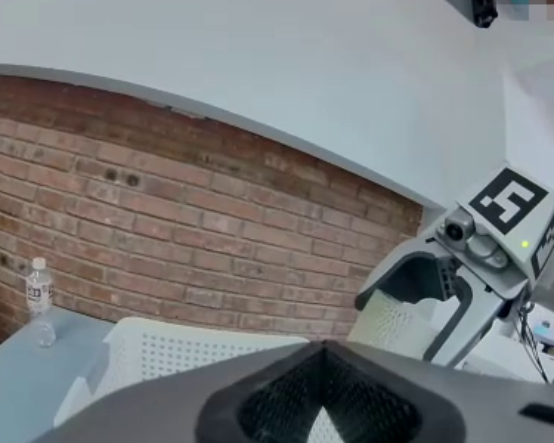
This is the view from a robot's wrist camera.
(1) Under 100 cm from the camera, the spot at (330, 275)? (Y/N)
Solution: Y
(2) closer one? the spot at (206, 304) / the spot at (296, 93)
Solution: the spot at (296, 93)
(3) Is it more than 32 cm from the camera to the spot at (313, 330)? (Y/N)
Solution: Y
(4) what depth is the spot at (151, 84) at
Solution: 48.8 cm
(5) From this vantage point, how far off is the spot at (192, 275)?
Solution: 67.2 cm
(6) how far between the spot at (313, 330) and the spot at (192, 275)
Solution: 47.3 cm
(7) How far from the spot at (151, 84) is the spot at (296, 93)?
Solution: 36.9 cm
